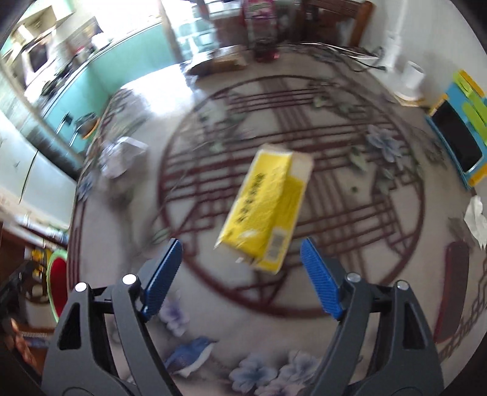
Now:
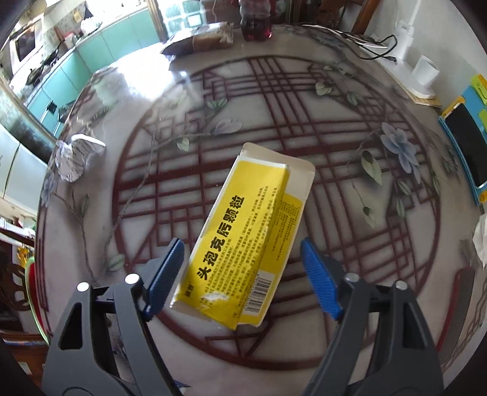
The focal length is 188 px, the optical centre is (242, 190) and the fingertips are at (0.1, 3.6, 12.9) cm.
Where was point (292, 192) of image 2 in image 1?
[297, 175]
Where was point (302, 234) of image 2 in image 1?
[305, 206]
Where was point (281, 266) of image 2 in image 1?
[292, 225]
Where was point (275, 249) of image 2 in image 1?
[286, 213]
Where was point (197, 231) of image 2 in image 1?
[230, 205]
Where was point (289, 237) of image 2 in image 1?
[295, 206]
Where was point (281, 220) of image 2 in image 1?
[290, 193]
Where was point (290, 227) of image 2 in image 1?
[296, 199]
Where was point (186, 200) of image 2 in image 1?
[220, 185]
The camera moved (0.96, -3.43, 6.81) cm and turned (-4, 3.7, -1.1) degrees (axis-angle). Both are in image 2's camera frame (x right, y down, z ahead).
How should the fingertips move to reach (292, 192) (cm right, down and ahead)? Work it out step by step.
Same point in image 1: (297, 175)
Lens distortion: small
Corrected for the turn = (297, 175) rotated by (4, -3.7, 1.1) degrees = (285, 163)
Disparity in y = 163 - 192 = -29 px
Pixels from centre = 163 - 190 = -27 px
Depth = (focal length * move down - pixels from centre * move ahead) / disparity = (188 * (-3.43) - (-27) * 6.81) / (-29) = (-644.84 - (-183.87)) / (-29) = -460.97 / (-29) = 15.9 cm
Right of the camera = (x - centre x) * depth / focal length = (292 - 242) * 15.9 / 188 = 4.2 cm
Down from the camera = (y - centre y) * depth / focal length = (192 - 190) * 15.9 / 188 = 0.2 cm
Offset = (right, down, depth) - fingertips = (4.2, 0.2, 15.9) - (0.1, 3.6, 12.9) = (4.1, -3.4, 3.0) cm
Between the fingers? no
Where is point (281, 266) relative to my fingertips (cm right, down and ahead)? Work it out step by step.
Same point in image 1: (292, 225)
Lens distortion: too large to triangulate
Estimated depth ~ 13.5 cm
Right of the camera ~ 3.0 cm
Down from the camera ~ 5.9 cm
Offset = (right, down, depth) - fingertips = (3.0, 5.9, 13.5) - (0.1, 3.6, 12.9) = (2.9, 2.3, 0.6) cm
Between the fingers? no
